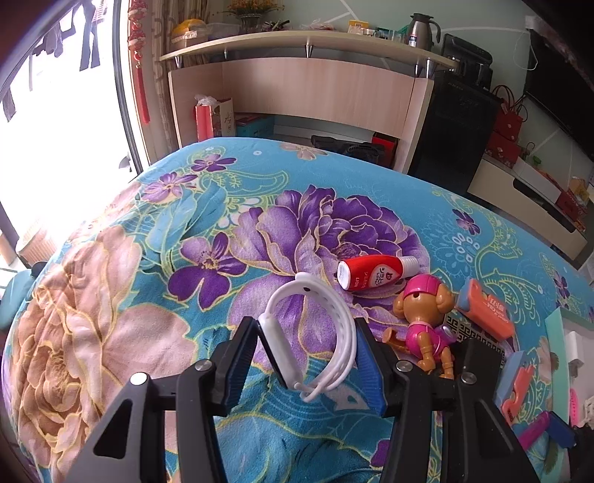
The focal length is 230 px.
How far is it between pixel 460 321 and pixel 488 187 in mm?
1283

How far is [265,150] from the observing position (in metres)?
0.324

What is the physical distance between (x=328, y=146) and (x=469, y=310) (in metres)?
1.105

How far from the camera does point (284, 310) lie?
0.526 ft

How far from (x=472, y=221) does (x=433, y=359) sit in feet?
0.757

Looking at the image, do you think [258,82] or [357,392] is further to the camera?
[258,82]

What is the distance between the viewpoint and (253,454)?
0.308ft

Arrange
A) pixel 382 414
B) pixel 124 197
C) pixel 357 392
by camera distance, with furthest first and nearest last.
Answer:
pixel 124 197 → pixel 357 392 → pixel 382 414

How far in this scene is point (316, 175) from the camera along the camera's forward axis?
0.283 m

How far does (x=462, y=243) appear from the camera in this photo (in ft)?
0.716

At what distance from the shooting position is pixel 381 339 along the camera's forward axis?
5.78 inches

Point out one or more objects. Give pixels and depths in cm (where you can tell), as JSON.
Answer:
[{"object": "toy dog", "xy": [423, 320], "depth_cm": 13.8}, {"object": "flowered blue cloth", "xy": [149, 297], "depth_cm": 15.1}, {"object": "orange cutter", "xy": [486, 310], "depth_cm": 14.7}, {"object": "white smartwatch", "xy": [343, 327]}, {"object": "red tube", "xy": [371, 273], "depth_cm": 16.7}]

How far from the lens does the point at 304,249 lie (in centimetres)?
19.9

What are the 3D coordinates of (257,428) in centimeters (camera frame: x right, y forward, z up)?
(-2.6, 10.5, -9.7)

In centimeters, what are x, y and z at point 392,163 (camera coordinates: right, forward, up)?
(52.8, 115.5, 57.0)

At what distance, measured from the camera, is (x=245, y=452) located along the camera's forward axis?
9.4 cm

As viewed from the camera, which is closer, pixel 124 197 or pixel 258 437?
pixel 258 437

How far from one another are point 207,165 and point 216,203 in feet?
0.348
